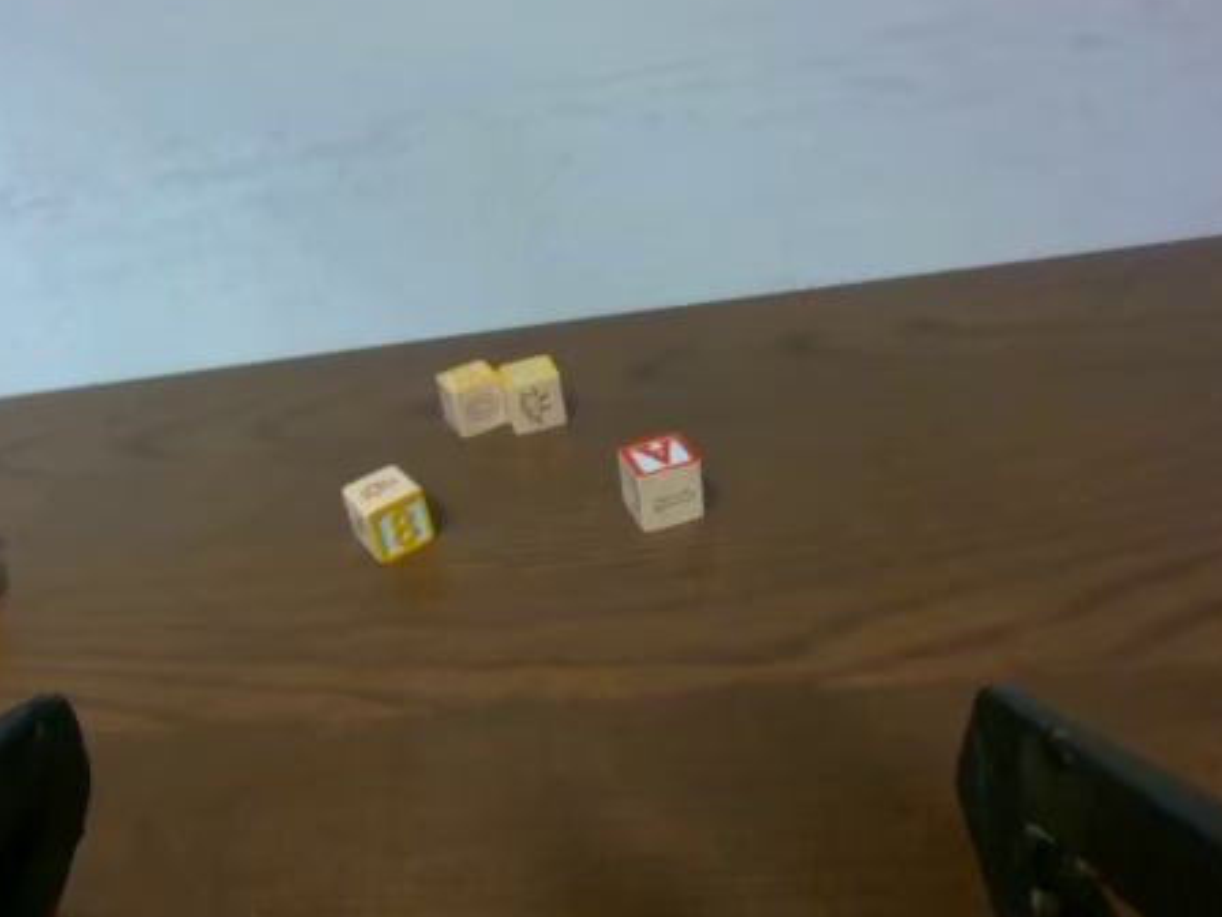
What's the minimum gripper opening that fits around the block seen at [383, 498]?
1.4 in
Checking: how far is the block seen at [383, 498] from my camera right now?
15.8 in
